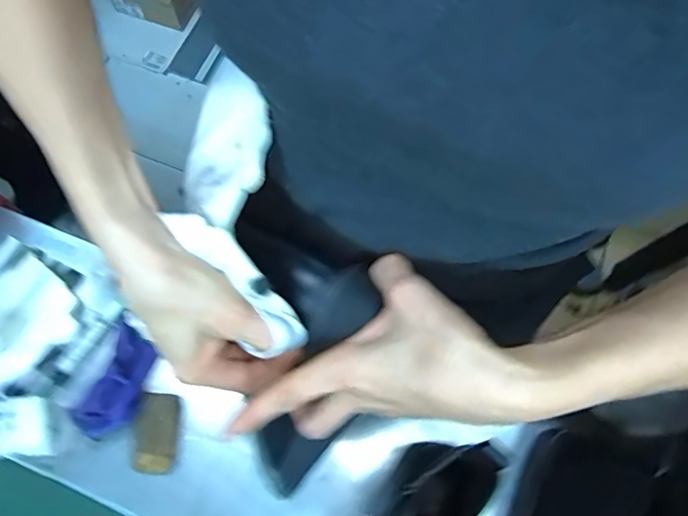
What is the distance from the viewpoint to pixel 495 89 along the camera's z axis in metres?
0.176

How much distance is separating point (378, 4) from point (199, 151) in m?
0.191

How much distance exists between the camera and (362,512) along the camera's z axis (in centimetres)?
47.4

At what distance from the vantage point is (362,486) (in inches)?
19.14

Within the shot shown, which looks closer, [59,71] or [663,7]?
[663,7]

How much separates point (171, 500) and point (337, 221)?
1.094 ft

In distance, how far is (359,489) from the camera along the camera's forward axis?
484 mm

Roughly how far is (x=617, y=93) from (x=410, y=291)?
0.432 feet

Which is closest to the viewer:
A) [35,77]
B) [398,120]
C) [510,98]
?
[510,98]

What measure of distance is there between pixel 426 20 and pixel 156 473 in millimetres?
466

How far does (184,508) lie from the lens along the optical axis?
18.13 inches

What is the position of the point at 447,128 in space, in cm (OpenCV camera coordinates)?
(3.9, -4.9, 19.1)

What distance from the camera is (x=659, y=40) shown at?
15.3 cm

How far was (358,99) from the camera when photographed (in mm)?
199

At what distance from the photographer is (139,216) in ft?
0.860

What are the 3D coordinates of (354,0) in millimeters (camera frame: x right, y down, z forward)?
(3, -90, 173)

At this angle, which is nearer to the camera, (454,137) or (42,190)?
(454,137)

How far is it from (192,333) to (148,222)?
6.6 centimetres

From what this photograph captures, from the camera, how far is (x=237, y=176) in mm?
295

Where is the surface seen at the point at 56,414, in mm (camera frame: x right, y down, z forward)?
(-291, 158, 481)

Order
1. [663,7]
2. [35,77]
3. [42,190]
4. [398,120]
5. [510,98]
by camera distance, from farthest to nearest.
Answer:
[42,190]
[35,77]
[398,120]
[510,98]
[663,7]

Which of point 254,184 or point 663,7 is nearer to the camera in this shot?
point 663,7

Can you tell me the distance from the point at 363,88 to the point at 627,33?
0.283 ft
